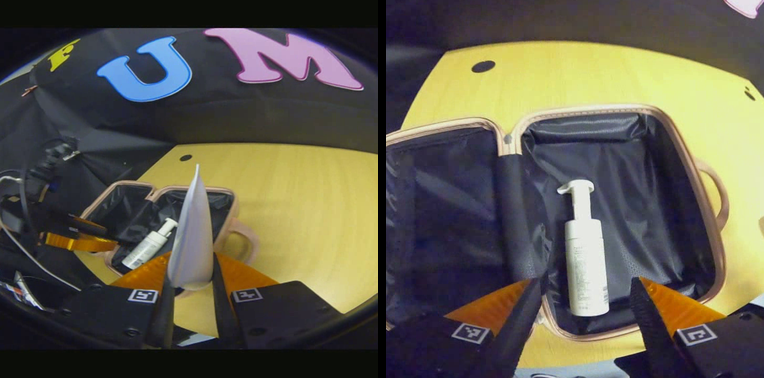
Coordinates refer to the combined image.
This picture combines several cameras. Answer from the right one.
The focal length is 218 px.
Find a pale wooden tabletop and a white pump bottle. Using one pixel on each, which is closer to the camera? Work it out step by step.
Pale wooden tabletop: pixel (588, 78), depth ~ 41.6 cm
White pump bottle: pixel (586, 256), depth ~ 23.6 cm
Compare the depths: 23.6 < 41.6
Closer to the camera: white pump bottle
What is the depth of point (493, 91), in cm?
36.4
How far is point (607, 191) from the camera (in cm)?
30.8
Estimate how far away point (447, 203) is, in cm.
22.2
